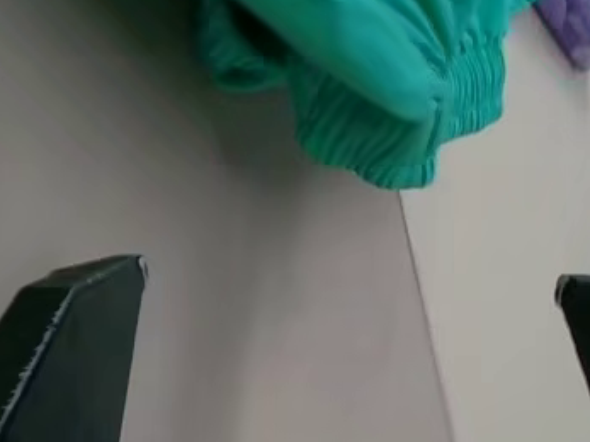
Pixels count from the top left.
Operator: depth of the spot at (x=449, y=400)
Robot: 267 mm
Operator: The spot at (x=318, y=201) from the spot at (x=449, y=400), distance?
Robot: 108 mm
Operator: What is the distance between the camera and the spot at (x=45, y=305)?
Robot: 73 mm
